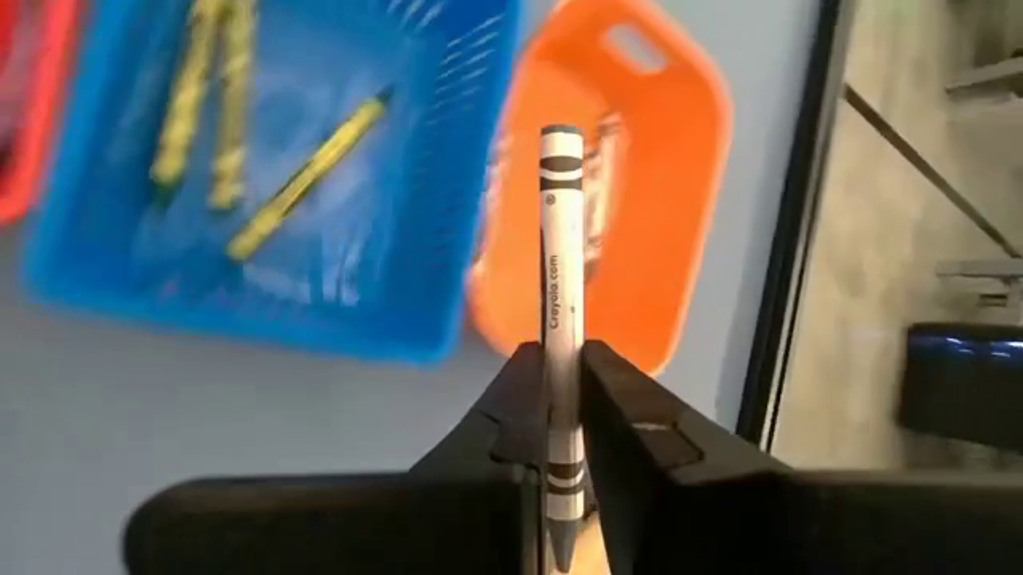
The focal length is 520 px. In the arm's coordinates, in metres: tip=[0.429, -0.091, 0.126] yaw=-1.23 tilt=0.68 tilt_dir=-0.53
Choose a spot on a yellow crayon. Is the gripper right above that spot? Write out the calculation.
Yellow crayon: at (336, 149)
Going straight down, the gripper lands at: (429, 355)
Gap right in the image: about -0.021 m
Gap up in the image: about 0.078 m
Image right, in the arm's axes = (cos(yaw), sin(yaw)) = (cos(-1.23), sin(-1.23)) = (0.334, -0.942)
Image up, in the arm's axes = (-sin(yaw), cos(yaw)) = (0.942, 0.334)
Move = gap right * image right + gap up * image up = -0.021 * (0.334, -0.942) + 0.078 * (0.942, 0.334) = (0.066, 0.046) m
Target = tip + move = (0.429, -0.091) + (0.066, 0.046) = (0.495, -0.045) m
Length of the move = sqrt(0.066^2 + 0.046^2) = 0.080 m
Lined up (within 0.02 m)? 0.080 >= 0.02, so no
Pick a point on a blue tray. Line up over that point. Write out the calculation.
Blue tray: at (346, 288)
Going straight down, the gripper lands at: (429, 355)
Gap right in the image: about -0.013 m
Gap up in the image: about 0.025 m
Image right, in the arm's axes = (cos(yaw), sin(yaw)) = (cos(-1.23), sin(-1.23)) = (0.334, -0.942)
Image up, in the arm's axes = (-sin(yaw), cos(yaw)) = (0.942, 0.334)
Move = gap right * image right + gap up * image up = -0.013 * (0.334, -0.942) + 0.025 * (0.942, 0.334) = (0.019, 0.021) m
Target = tip + move = (0.429, -0.091) + (0.019, 0.021) = (0.448, -0.070) m
Length of the move = sqrt(0.019^2 + 0.021^2) = 0.028 m
Already lined up (within 0.02 m)? 0.028 >= 0.02, so no
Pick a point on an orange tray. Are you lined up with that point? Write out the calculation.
Orange tray: at (584, 80)
Going straight down, the gripper lands at: (429, 355)
Gap right in the image: about 0.099 m
Gap up in the image: about 0.133 m
Image right, in the arm's axes = (cos(yaw), sin(yaw)) = (cos(-1.23), sin(-1.23)) = (0.334, -0.942)
Image up, in the arm's axes = (-sin(yaw), cos(yaw)) = (0.942, 0.334)
Move = gap right * image right + gap up * image up = 0.099 * (0.334, -0.942) + 0.133 * (0.942, 0.334) = (0.158, -0.049) m
Target = tip + move = (0.429, -0.091) + (0.158, -0.049) = (0.587, -0.140) m
Length of the move = sqrt(0.158^2 + (-0.049)^2) = 0.165 m
Lined up (within 0.02 m)? 0.165 >= 0.02, so no
